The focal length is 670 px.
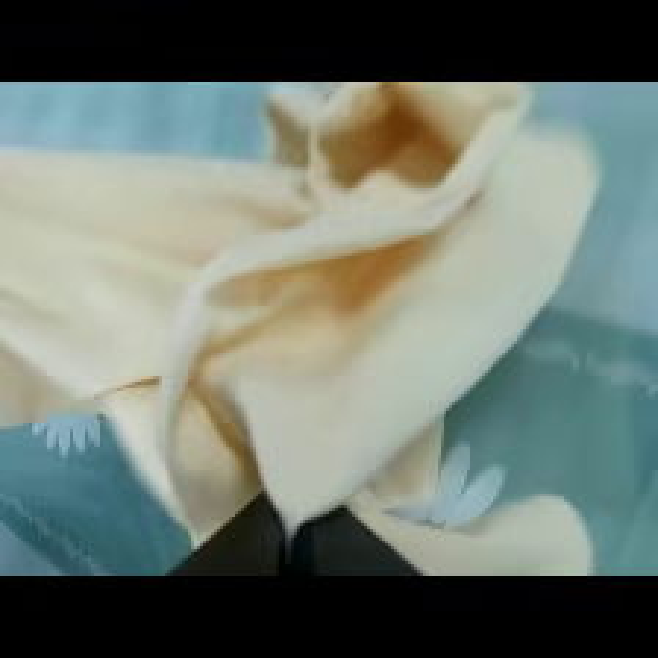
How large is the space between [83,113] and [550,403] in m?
0.43

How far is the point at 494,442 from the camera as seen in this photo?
13.02 inches

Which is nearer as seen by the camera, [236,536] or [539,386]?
[236,536]

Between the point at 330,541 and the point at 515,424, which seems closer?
the point at 330,541

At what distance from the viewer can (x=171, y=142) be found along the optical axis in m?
0.49

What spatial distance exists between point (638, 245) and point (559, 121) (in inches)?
2.99

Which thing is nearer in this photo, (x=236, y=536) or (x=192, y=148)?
(x=236, y=536)

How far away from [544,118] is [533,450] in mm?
166

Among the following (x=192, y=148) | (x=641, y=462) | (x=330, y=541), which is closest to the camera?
(x=330, y=541)

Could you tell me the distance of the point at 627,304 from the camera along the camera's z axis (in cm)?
30.6

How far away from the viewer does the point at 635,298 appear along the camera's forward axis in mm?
304

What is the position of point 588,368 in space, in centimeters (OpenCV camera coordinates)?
(14.0, 0.1, 31.2)

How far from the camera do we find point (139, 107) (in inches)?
20.08

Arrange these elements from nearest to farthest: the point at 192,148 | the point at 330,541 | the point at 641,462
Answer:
1. the point at 330,541
2. the point at 641,462
3. the point at 192,148

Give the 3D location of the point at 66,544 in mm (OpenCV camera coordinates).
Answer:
(-164, 134, 505)

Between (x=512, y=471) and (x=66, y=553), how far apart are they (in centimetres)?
33.9

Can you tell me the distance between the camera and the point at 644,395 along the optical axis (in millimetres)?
297

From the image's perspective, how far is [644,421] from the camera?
0.971 ft

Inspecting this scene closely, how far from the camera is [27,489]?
538mm

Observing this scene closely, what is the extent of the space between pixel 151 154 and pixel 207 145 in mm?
56

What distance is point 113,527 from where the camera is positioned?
1.583 feet

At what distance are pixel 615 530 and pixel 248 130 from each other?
0.32 metres

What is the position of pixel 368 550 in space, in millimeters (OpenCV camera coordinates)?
(18, 39, 143)
